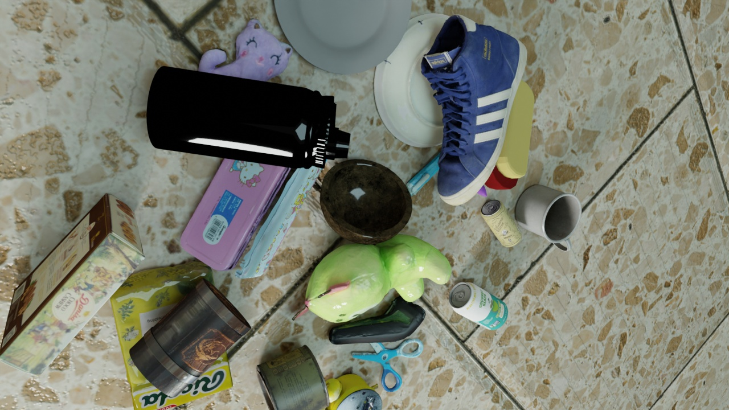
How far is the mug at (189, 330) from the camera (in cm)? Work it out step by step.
Edge pixels: (147, 380), (229, 300)
Actual size ~ 13.2 cm
Size in the image = sqrt((229 - 147)**2 + (380 - 300)**2) = 115 px
Focal length ~ 520 px
Distance = focal length * actual size / size in the image = 520 * 13.2 / 115 = 59.7 cm
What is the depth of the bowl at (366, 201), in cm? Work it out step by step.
Edge pixels: (319, 201), (412, 201)
Actual size ~ 12.1 cm
Size in the image = 412 - 319 = 93 px
Distance = focal length * actual size / size in the image = 520 * 12.1 / 93 = 67.7 cm
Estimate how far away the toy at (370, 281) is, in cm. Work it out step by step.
Edge pixels: (294, 316), (451, 269)
Actual size ~ 22.5 cm
Size in the image = sqrt((451 - 294)**2 + (316 - 269)**2) = 164 px
Distance = focal length * actual size / size in the image = 520 * 22.5 / 164 = 71.3 cm
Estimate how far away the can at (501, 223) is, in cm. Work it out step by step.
Edge pixels: (486, 201), (516, 244)
Actual size ~ 8.4 cm
Size in the image = sqrt((516 - 486)**2 + (244 - 201)**2) = 52 px
Distance = focal length * actual size / size in the image = 520 * 8.4 / 52 = 84.0 cm
